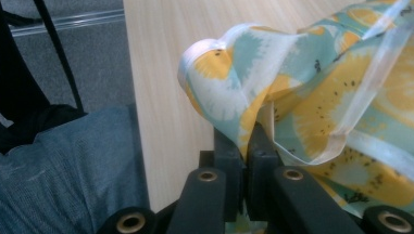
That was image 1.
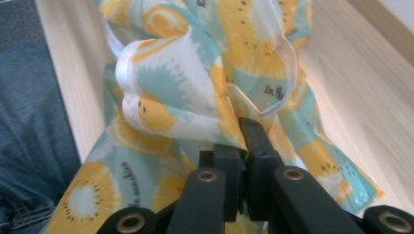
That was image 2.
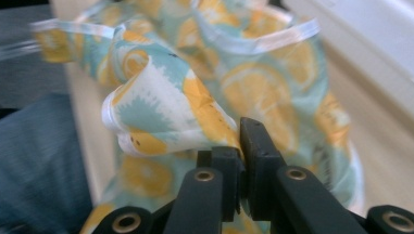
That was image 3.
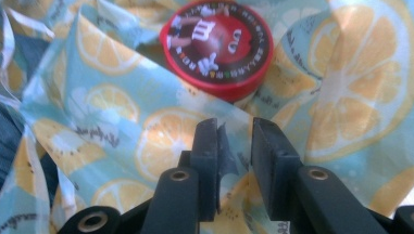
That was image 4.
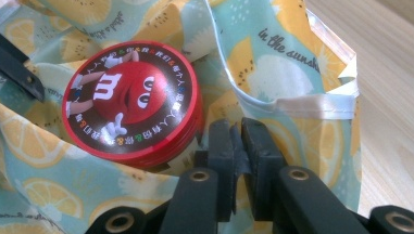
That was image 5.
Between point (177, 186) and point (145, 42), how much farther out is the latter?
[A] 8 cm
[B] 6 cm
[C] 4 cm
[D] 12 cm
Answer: C
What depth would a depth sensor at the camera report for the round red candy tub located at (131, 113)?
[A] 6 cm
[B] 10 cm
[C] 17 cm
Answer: B
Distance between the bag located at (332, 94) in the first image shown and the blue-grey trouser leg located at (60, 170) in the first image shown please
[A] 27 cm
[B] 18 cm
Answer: A
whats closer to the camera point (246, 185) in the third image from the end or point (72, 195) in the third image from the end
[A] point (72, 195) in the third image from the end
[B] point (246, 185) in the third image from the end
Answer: B
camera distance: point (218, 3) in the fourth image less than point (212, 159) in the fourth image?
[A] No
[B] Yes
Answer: A
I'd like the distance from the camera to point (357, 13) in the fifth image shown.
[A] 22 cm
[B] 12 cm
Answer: A
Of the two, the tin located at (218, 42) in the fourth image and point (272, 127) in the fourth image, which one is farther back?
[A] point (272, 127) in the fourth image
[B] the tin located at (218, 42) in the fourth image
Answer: B
